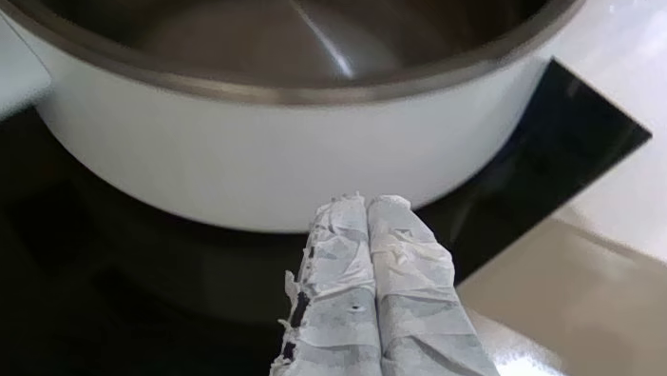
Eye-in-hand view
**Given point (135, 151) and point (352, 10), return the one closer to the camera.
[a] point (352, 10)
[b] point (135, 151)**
[b] point (135, 151)

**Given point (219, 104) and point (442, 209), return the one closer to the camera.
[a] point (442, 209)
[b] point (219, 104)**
[b] point (219, 104)

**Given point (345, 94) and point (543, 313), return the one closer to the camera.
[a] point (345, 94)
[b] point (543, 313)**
[a] point (345, 94)

